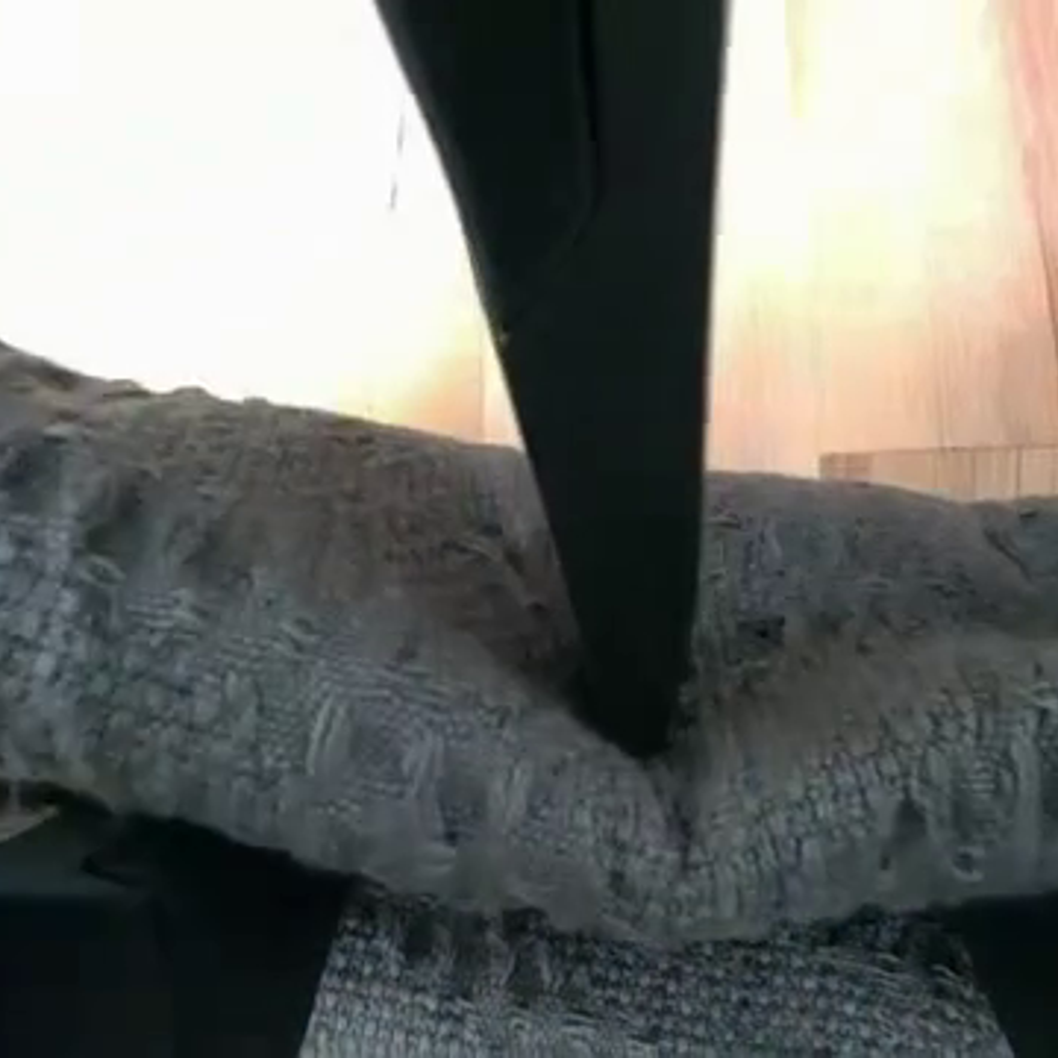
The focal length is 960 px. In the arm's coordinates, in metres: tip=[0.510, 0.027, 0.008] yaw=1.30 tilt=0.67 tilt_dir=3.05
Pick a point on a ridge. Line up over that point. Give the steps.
Ridge: at (198, 677)
Spot straight below the gripper: (645, 704)
Offset right in the image: about -0.027 m
Offset up in the image: about -0.004 m
Image right, in the arm's axes = (cos(yaw), sin(yaw)) = (cos(1.30), sin(1.30)) = (0.267, 0.964)
Image up, in the arm's axes = (-sin(yaw), cos(yaw)) = (-0.964, 0.267)
Move = offset right * image right + offset up * image up = -0.027 * (0.267, 0.964) + (-0.004) * (-0.964, 0.267) = (-0.003, -0.027) m
Target = tip + move = (0.510, 0.027) + (-0.003, -0.027) = (0.507, 0.000) m
Distance to move = sqrt((-0.003)^2 + (-0.027)^2) = 0.027 m
Already lined up (within 0.02 m)? 0.027 >= 0.02, so no
